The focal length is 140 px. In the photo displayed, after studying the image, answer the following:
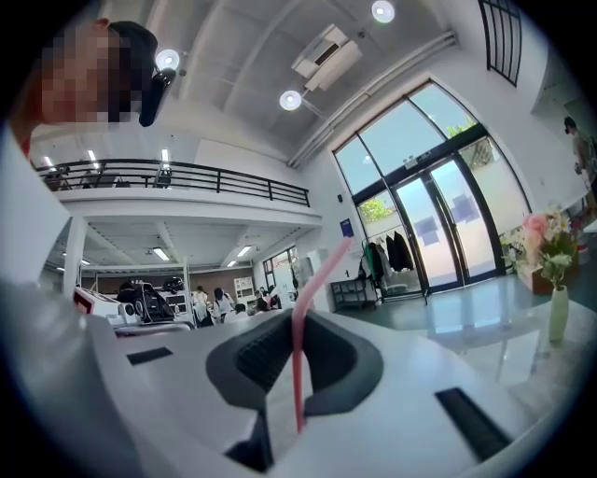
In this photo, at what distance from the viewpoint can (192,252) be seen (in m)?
4.207

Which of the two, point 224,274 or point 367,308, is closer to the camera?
point 367,308

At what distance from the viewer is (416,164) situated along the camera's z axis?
2.272 metres

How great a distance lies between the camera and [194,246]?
3766mm

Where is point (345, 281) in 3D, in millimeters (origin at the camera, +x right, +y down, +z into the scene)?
(1027, 959, 3083)

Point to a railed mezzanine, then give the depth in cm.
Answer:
(187, 177), 236.3 cm

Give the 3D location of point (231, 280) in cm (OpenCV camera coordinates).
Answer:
(-322.3, 191.1, 607.6)

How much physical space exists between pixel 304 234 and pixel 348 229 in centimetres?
158.8

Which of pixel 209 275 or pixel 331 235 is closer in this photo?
pixel 331 235

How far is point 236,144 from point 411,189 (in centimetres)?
468.0

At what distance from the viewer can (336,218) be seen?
362.0cm

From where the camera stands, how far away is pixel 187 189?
2.391m

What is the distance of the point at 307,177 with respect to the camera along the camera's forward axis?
14.569 ft

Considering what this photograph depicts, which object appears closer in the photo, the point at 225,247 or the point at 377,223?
the point at 377,223

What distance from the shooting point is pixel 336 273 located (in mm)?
3587

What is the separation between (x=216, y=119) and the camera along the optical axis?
3.067 meters

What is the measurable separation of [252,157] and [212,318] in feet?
14.165

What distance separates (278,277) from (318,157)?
15.760 ft
